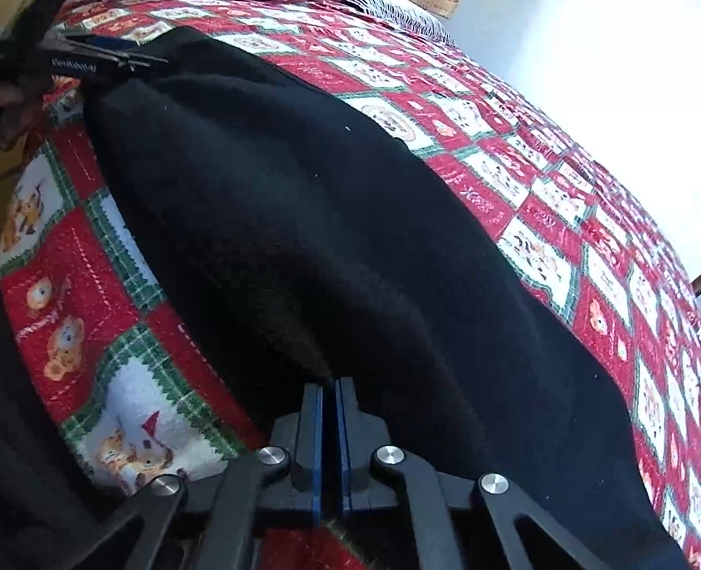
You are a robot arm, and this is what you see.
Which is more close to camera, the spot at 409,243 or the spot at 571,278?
The spot at 409,243 is nearer.
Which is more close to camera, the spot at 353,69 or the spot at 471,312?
The spot at 471,312 is nearer.
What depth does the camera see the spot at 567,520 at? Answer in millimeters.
108 millimeters, roughly.
